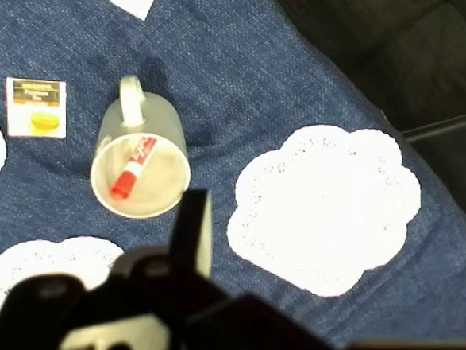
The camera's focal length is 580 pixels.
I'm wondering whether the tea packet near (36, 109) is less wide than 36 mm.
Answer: No.
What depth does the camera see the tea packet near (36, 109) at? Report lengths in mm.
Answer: 613 mm.
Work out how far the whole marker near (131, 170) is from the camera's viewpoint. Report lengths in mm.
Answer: 536 mm.
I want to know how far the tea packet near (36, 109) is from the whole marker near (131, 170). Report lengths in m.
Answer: 0.153 m.
